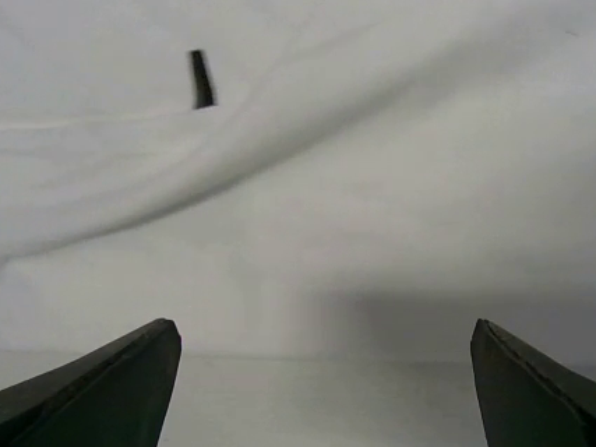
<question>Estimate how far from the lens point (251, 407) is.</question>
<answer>25.7 cm</answer>
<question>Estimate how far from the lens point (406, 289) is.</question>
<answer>20.6 cm</answer>
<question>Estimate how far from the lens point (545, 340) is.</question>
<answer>18.6 cm</answer>
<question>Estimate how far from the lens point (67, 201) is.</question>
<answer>27.4 cm</answer>
